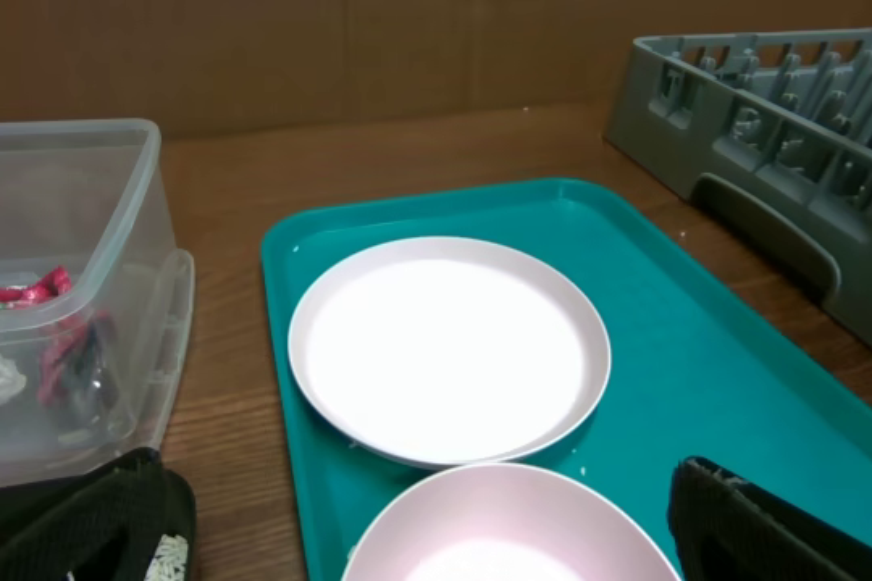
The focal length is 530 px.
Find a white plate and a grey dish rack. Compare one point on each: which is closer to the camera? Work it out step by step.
White plate: at (449, 344), depth ≈ 32.3 cm
Grey dish rack: at (748, 120), depth ≈ 43.0 cm
Compare the depths: 32.3 < 43.0
Closer: white plate
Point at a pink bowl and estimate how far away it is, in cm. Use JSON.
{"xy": [496, 522], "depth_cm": 21.4}
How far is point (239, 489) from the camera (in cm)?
25.0
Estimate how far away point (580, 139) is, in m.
0.589
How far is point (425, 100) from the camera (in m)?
0.615
